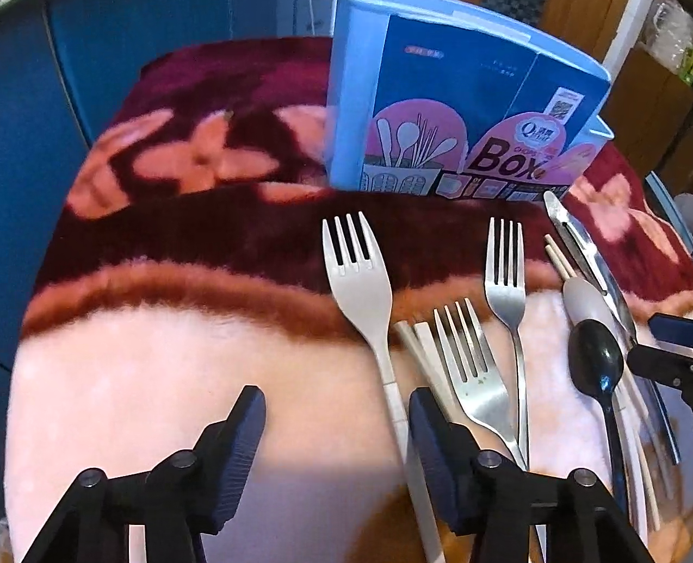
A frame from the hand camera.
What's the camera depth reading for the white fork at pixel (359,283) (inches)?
5.7 in.
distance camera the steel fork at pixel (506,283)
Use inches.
It's roughly 6.1 in from the lens.
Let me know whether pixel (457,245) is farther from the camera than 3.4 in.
Yes
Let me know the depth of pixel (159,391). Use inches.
Its depth is about 4.6 in.
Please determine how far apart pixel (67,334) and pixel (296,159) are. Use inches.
Roughly 6.9 in in a straight line.
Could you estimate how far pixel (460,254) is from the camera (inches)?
I'd say 6.6 in.
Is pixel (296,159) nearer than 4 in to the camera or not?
No
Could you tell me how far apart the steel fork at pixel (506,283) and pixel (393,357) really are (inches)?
I get 2.8 in.
